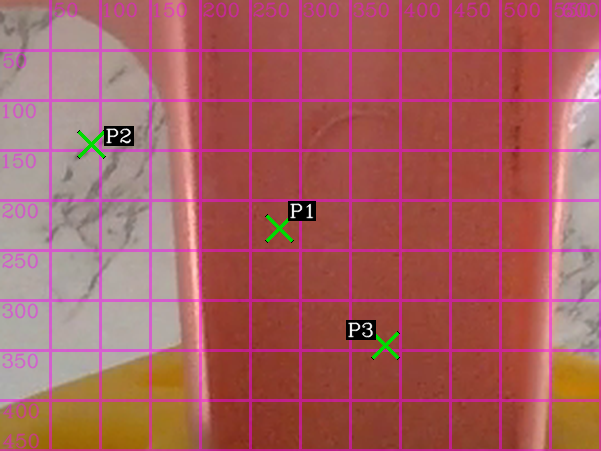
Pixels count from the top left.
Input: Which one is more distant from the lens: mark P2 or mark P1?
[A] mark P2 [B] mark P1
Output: A
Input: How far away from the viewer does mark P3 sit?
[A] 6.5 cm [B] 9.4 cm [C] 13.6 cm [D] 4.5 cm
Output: A
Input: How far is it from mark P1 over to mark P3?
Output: 1.2 cm
